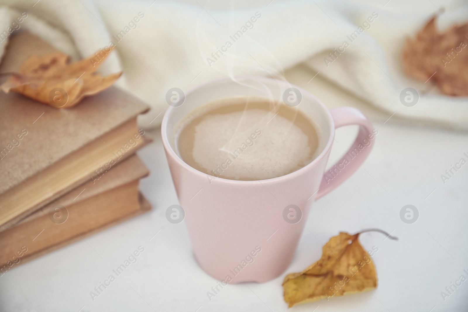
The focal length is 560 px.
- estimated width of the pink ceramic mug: 0.091 meters
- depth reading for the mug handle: 0.330 meters
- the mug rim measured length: 0.085 meters
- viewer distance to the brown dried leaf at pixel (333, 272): 0.322 meters
